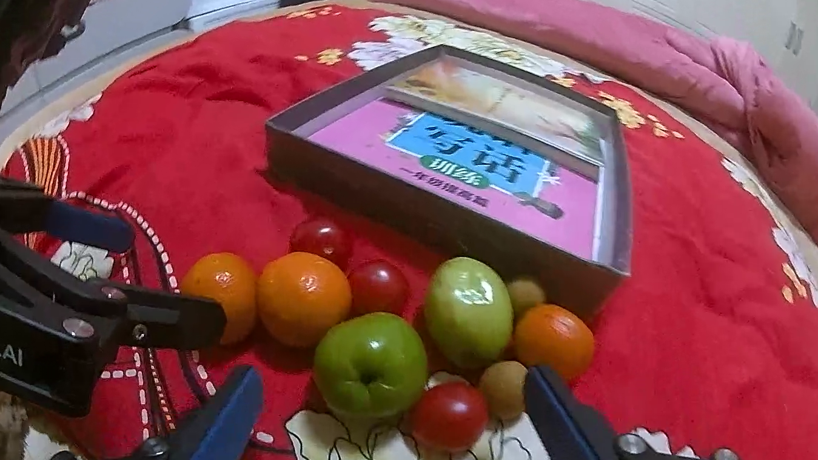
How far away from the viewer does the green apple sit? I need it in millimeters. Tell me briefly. About 120 millimeters from the camera.
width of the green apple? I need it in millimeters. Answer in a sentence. I'd estimate 40 millimeters.
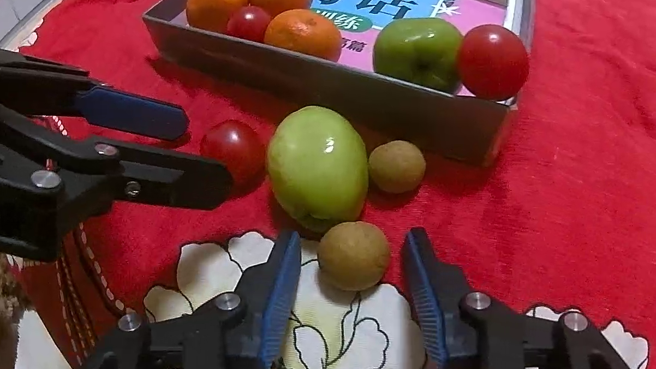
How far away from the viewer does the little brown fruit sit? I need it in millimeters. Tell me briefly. About 107 millimeters from the camera.
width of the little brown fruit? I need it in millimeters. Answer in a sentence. I'd estimate 25 millimeters.
